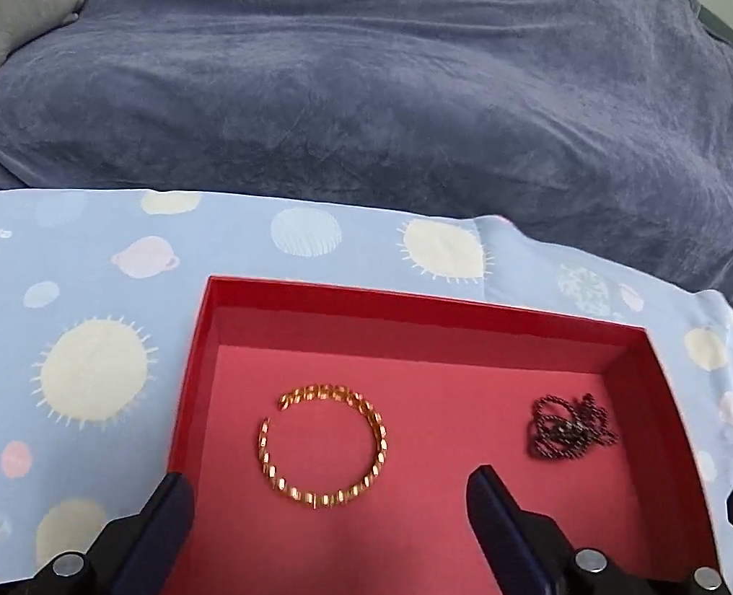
[request] What's the camera depth reading for point (330, 586) in meters?
[reply] Approximately 0.149 metres
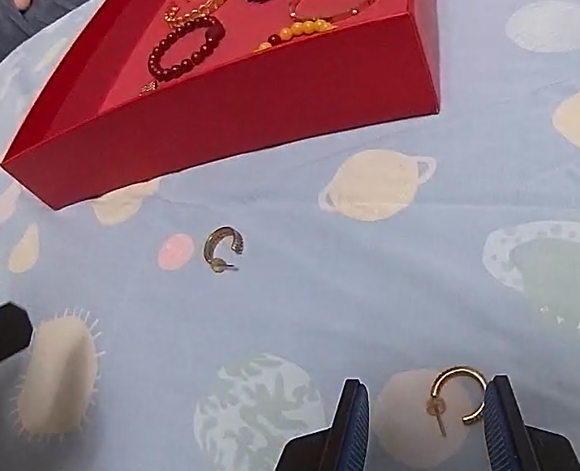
[request] What's the camera depth reading for point (81, 330) in meters?
[reply] Approximately 0.223 metres
